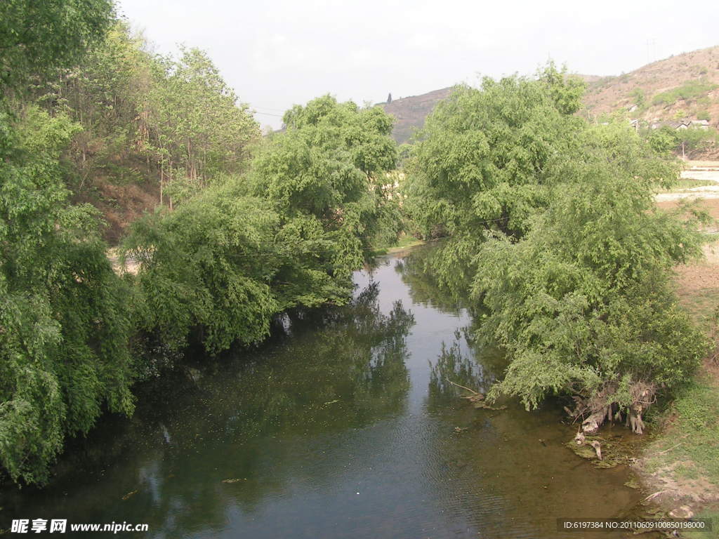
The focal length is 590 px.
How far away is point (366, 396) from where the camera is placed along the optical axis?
20.4 metres

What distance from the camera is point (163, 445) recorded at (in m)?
17.2

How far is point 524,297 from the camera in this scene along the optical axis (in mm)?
18172

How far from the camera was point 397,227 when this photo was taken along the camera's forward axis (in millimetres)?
37500

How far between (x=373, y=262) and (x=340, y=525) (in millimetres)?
25654

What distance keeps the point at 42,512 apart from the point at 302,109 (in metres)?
33.5

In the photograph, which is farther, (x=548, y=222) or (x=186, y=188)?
(x=186, y=188)

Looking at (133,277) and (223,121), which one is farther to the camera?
(223,121)

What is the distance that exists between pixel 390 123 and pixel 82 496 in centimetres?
3388

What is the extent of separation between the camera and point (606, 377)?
15773 mm

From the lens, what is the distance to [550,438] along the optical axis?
16.2 metres

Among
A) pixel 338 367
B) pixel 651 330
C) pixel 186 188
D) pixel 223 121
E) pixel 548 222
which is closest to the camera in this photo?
pixel 651 330

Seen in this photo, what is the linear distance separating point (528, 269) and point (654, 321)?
379cm

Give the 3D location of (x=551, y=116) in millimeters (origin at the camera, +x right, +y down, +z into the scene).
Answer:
(8469, -6735, 26000)

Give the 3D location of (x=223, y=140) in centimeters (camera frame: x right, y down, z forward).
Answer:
(-1032, -984, 4478)

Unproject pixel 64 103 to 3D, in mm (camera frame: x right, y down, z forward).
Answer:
(-18735, -10562, 37500)

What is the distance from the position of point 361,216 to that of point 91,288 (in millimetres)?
18982

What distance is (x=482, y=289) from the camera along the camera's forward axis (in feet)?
68.1

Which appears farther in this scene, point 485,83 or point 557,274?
point 485,83

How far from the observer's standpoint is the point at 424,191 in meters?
27.8

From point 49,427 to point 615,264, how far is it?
15295 mm

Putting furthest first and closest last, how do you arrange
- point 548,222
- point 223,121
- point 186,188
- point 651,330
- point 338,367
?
1. point 223,121
2. point 186,188
3. point 338,367
4. point 548,222
5. point 651,330

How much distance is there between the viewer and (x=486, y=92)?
84.7ft
